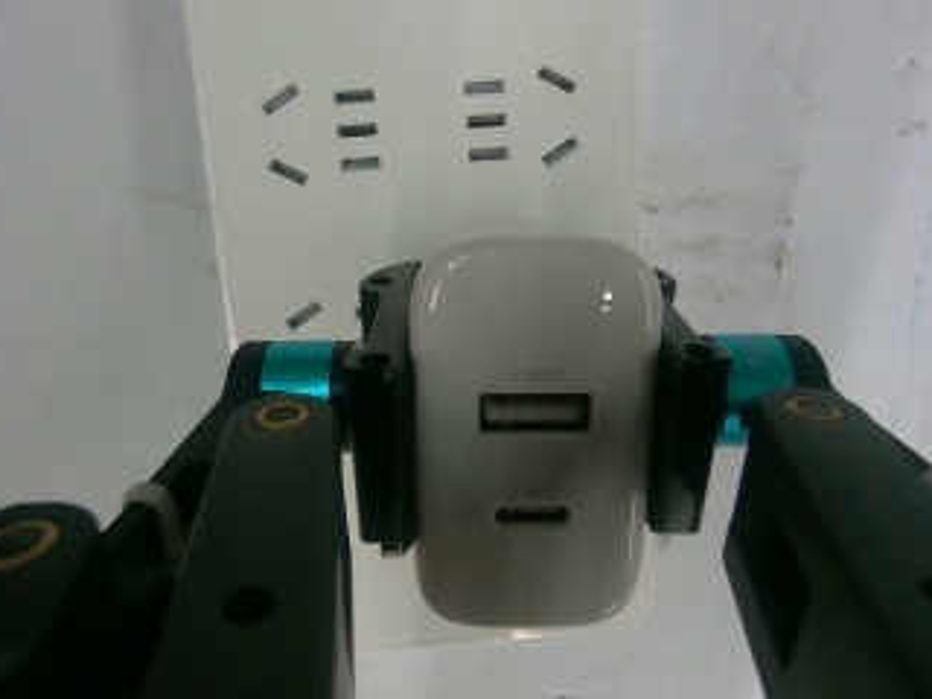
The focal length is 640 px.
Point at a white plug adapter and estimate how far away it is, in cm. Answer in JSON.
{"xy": [534, 324], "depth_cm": 8.8}
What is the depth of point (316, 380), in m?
0.092
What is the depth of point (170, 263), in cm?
15.2
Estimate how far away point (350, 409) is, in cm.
8.6
